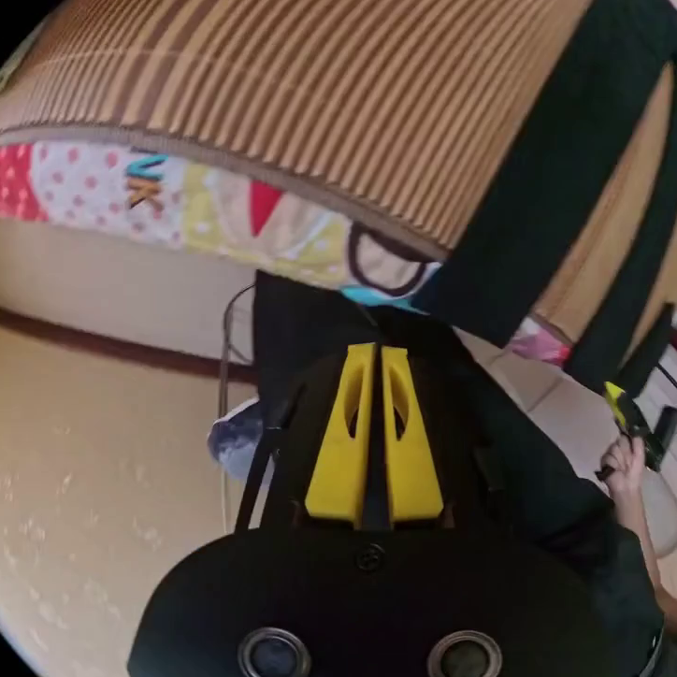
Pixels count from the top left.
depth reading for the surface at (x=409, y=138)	7.3 inches
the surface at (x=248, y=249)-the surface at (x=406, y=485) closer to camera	the surface at (x=406, y=485)
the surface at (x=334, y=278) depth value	10.9 inches
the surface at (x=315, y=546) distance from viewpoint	1.9 inches
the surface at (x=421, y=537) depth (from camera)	1.8 inches
